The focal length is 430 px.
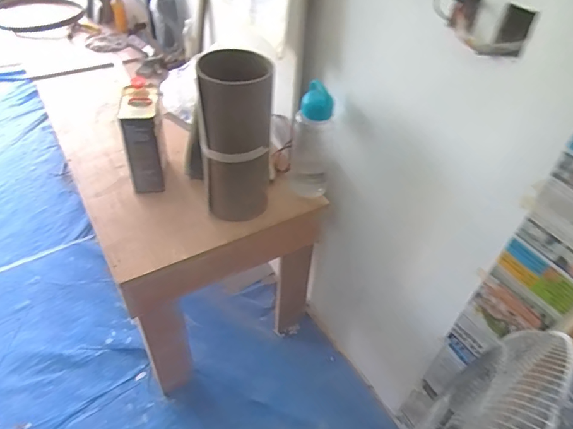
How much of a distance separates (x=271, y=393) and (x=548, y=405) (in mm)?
1086

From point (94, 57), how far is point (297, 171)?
1.117m

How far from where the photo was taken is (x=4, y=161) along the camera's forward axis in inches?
87.07

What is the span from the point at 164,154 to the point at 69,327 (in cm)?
78.9

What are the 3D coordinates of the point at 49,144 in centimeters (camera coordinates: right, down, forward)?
(-126.0, -37.4, 228.3)

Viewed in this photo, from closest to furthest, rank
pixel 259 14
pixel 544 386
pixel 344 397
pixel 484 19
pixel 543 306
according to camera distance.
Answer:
pixel 544 386, pixel 484 19, pixel 543 306, pixel 259 14, pixel 344 397

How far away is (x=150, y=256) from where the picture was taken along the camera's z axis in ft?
3.417

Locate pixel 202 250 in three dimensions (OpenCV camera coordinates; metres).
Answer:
(-0.209, 0.089, 1.074)

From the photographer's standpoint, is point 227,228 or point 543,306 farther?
point 227,228

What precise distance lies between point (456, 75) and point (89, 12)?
1.646m

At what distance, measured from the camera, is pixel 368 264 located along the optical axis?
4.609 ft

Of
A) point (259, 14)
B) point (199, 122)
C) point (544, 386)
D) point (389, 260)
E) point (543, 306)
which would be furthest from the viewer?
point (389, 260)

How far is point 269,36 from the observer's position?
1.092 meters

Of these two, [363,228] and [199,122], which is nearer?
[199,122]

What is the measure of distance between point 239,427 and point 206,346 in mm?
291

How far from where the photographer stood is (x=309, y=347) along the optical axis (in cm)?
156.8

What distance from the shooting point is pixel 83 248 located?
1816 mm

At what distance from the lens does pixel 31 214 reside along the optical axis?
6.415 feet

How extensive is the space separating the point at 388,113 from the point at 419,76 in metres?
0.114

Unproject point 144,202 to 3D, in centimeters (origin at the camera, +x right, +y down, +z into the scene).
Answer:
(-39.2, -3.4, 118.4)

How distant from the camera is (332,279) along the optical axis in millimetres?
1532

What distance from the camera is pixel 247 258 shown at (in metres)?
1.175
